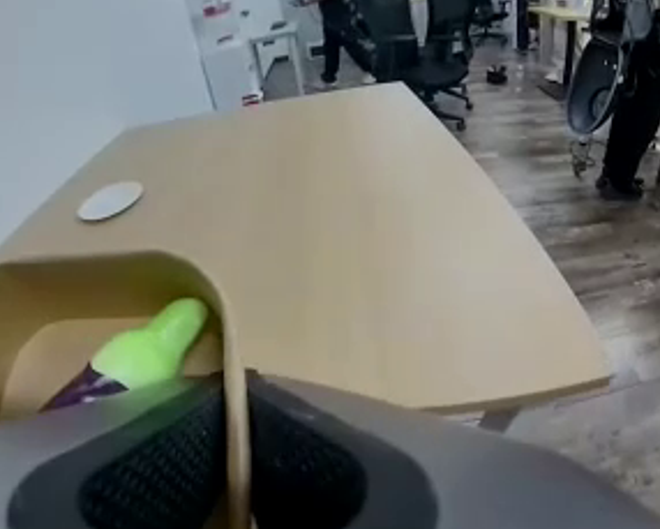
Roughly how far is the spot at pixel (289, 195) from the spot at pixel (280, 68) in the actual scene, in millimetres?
roughly 4540 millimetres
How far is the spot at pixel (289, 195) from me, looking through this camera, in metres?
Roughly 0.60 metres from the viewpoint.
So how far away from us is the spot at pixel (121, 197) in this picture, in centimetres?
The camera is 64 centimetres from the spot at pixel (121, 197).
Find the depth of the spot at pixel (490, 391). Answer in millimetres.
Roughly 319 millimetres.
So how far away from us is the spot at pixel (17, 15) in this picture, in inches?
The depth is 20 inches.
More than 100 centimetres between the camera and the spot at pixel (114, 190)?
No.
